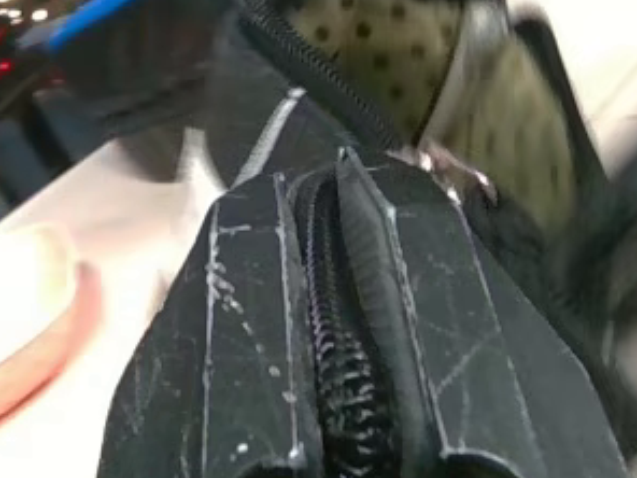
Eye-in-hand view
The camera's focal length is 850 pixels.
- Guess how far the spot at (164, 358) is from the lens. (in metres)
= 0.064
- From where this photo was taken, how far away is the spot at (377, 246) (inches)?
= 2.8
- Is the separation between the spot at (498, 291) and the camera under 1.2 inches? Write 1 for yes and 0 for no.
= 0
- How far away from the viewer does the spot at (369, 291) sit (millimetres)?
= 70
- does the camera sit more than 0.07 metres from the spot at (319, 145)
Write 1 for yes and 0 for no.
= 1
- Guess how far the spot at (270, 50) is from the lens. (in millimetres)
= 122
